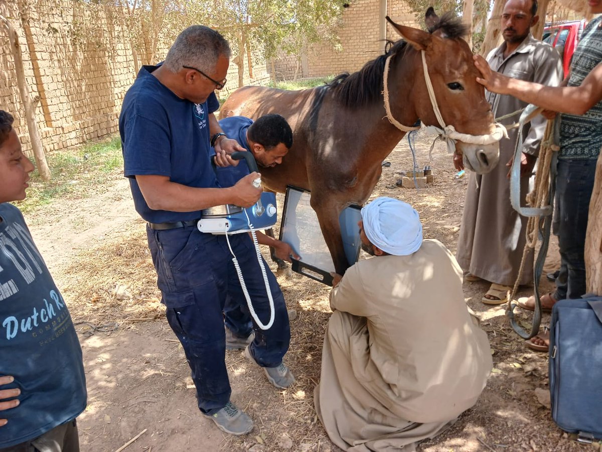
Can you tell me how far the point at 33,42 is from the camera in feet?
28.8

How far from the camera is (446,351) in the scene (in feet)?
6.73

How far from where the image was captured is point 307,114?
3141 millimetres

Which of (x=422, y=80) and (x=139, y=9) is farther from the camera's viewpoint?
(x=139, y=9)

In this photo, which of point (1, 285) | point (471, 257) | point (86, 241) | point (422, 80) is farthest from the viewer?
point (86, 241)

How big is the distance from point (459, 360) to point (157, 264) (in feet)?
5.18

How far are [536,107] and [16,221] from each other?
252cm

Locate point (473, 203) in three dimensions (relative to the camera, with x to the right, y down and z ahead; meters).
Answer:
(1.46, -0.19, 3.59)

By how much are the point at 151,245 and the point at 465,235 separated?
2.71 meters

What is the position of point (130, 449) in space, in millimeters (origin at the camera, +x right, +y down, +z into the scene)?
(-958, 1254, 2369)

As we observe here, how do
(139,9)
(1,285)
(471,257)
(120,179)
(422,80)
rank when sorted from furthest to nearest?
(139,9) → (120,179) → (471,257) → (422,80) → (1,285)

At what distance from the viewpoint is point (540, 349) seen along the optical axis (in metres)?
2.79

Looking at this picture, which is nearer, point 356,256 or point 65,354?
point 65,354

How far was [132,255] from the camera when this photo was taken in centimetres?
484

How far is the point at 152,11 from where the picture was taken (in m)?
10.8

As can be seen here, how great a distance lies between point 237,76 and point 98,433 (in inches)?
624

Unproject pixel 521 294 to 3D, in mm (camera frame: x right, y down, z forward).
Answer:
(1850, 573, 3535)

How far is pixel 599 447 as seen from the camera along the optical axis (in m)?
1.98

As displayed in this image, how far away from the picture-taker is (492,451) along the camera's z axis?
83.0 inches

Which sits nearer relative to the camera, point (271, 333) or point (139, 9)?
point (271, 333)

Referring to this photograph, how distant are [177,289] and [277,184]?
174 centimetres

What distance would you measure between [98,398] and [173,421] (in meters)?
0.63

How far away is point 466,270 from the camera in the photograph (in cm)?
381
